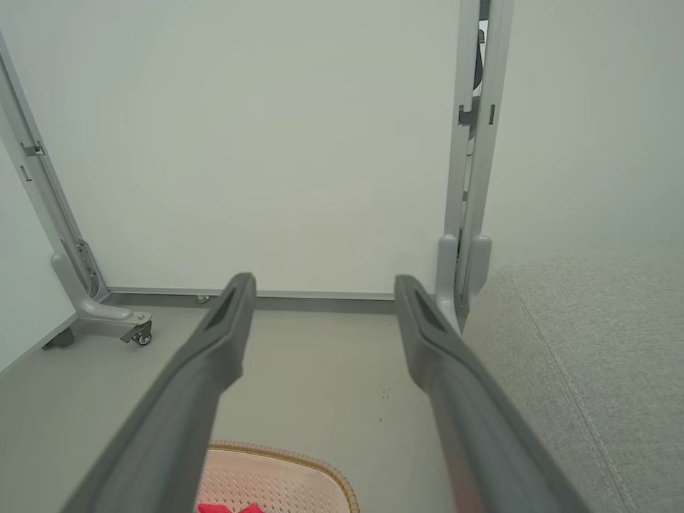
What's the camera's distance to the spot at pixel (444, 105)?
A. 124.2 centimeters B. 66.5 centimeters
B. 66.5 centimeters

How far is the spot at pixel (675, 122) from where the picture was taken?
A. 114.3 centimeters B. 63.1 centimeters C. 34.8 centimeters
B. 63.1 centimeters

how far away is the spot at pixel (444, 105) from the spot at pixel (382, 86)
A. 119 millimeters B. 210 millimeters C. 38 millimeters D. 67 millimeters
A. 119 millimeters

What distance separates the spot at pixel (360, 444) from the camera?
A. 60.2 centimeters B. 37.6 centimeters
A. 60.2 centimeters

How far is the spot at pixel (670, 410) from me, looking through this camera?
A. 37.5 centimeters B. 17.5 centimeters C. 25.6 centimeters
C. 25.6 centimeters

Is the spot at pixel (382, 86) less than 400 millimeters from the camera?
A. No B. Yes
A. No

